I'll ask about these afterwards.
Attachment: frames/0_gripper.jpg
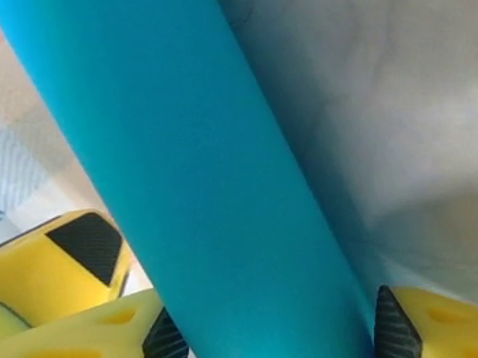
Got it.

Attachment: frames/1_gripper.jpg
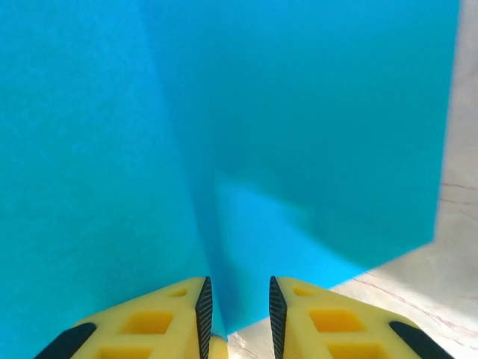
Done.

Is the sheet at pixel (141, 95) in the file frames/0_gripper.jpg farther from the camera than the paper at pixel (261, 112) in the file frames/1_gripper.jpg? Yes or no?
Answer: No
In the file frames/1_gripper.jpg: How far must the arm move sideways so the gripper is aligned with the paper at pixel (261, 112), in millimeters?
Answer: Right by 7 mm
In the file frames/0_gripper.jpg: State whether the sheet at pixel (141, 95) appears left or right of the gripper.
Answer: Left
